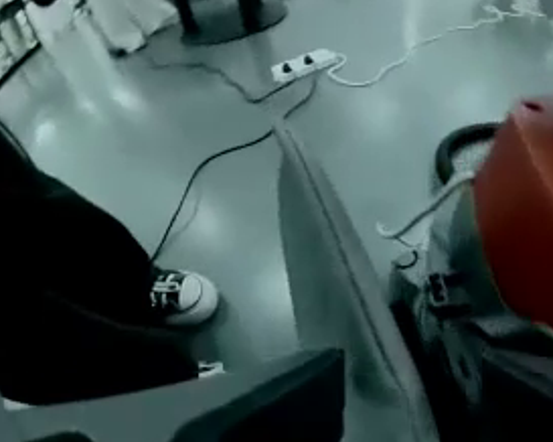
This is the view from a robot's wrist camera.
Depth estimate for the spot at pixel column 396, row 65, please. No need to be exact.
98 cm.

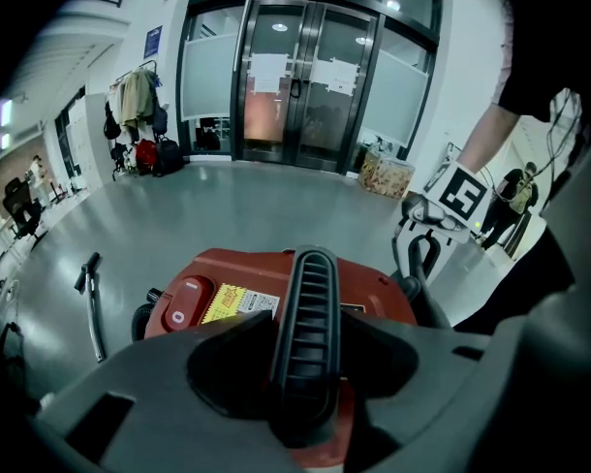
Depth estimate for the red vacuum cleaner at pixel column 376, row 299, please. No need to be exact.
13 cm.

